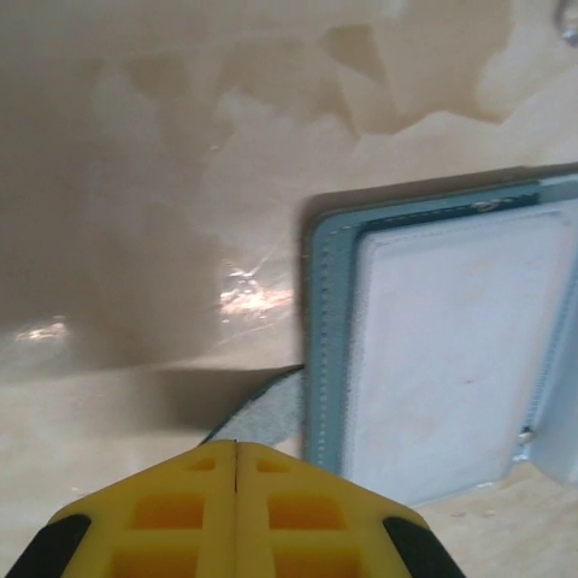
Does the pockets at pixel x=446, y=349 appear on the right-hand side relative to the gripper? yes
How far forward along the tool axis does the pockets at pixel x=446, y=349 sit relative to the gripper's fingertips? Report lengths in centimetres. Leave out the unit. 3
